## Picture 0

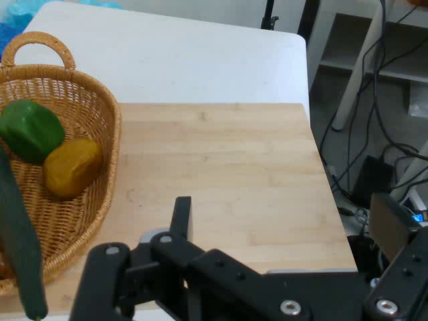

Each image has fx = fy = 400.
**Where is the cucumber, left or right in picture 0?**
left

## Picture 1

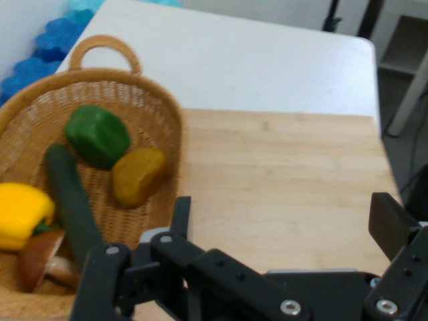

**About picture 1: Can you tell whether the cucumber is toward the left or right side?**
left

